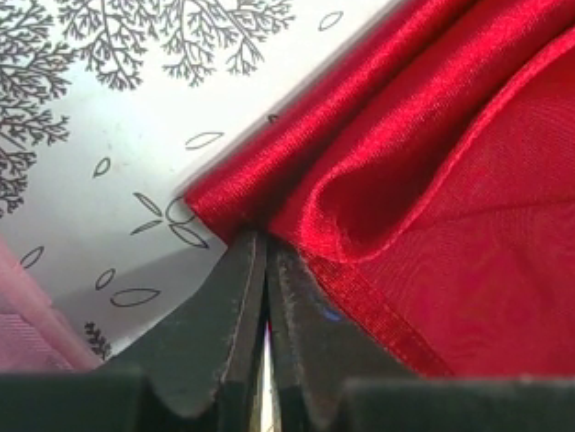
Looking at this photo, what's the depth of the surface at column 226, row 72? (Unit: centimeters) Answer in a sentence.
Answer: In camera coordinates, the surface at column 226, row 72 has a depth of 13.0 cm.
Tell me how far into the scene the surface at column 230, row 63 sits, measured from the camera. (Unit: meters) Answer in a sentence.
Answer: The surface at column 230, row 63 lies at roughly 0.130 m from the camera.
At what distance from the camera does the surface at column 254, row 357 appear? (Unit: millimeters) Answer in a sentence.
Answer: Along the camera's viewing axis, the surface at column 254, row 357 is 86 mm out.
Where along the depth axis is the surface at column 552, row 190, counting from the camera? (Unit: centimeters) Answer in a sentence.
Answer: Looking through the camera, the surface at column 552, row 190 is about 18.6 cm away.
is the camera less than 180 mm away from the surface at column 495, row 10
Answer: Yes.
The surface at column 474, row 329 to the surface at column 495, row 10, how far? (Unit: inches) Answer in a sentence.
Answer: The surface at column 474, row 329 and the surface at column 495, row 10 sit about 3.7 in from each other.
